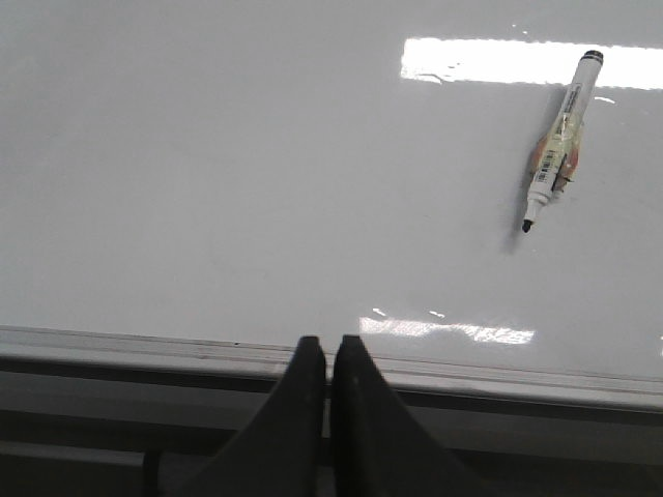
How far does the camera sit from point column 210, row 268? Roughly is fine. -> 342 millimeters.
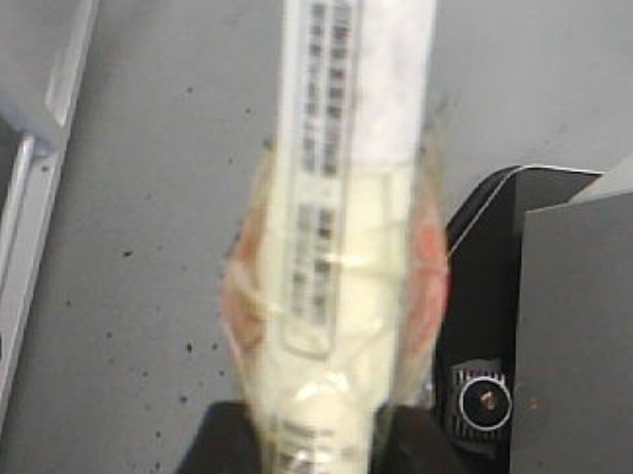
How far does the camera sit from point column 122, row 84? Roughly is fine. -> 1148 millimeters.
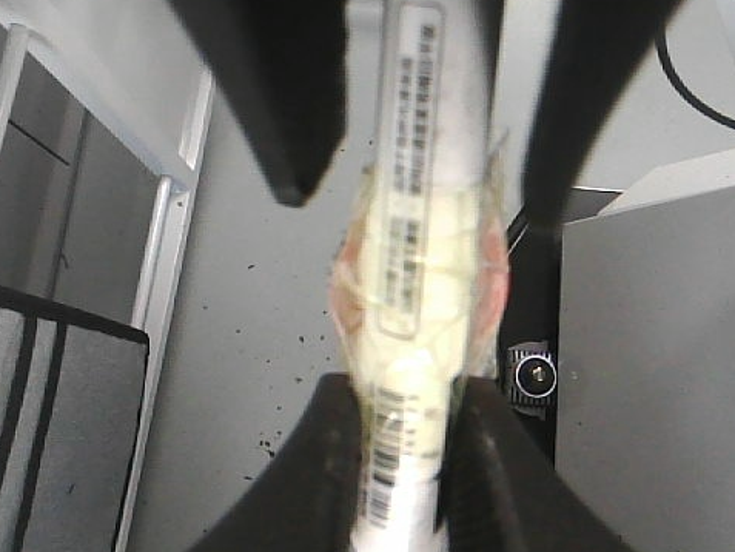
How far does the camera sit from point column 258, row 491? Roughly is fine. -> 83 millimeters.
